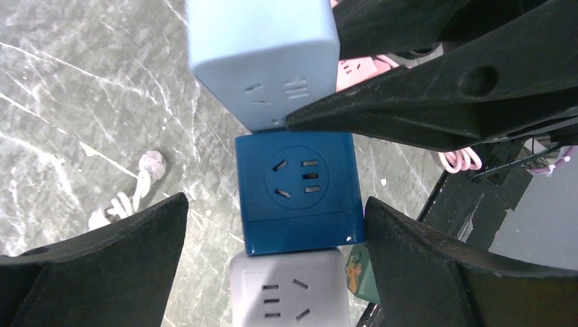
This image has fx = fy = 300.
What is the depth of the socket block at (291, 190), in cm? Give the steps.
Real span ≈ 5.7 cm
Edge pixels: (240, 196), (358, 184)
Apparent span = √((358 - 240)² + (196 - 184)²) = 119 px
Depth = focal length × real span / apparent span = 300 × 5.7 / 119 = 14.4 cm
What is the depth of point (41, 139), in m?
0.348
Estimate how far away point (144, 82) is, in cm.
37.0
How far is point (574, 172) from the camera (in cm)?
47.2
